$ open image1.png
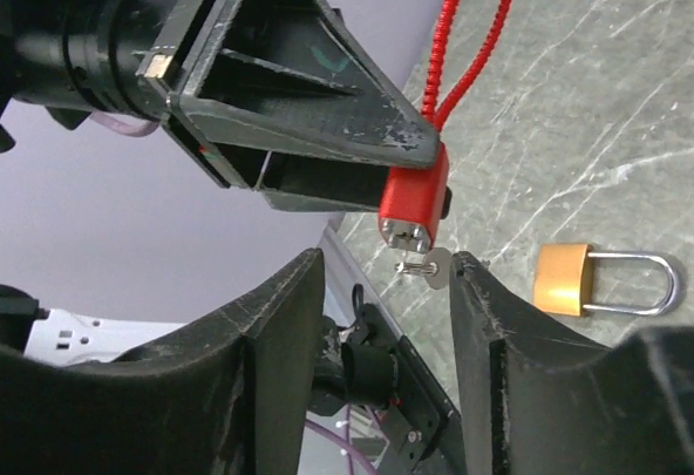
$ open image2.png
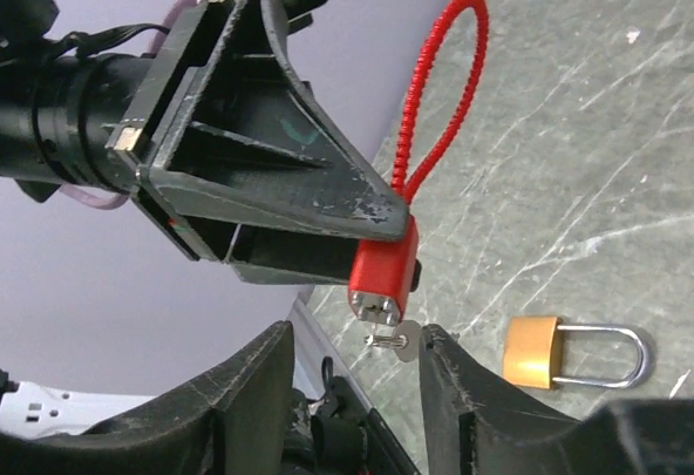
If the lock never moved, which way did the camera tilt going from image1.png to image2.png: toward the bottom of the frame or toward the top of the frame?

toward the top of the frame

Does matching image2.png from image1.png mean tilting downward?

no

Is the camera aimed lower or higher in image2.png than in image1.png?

higher

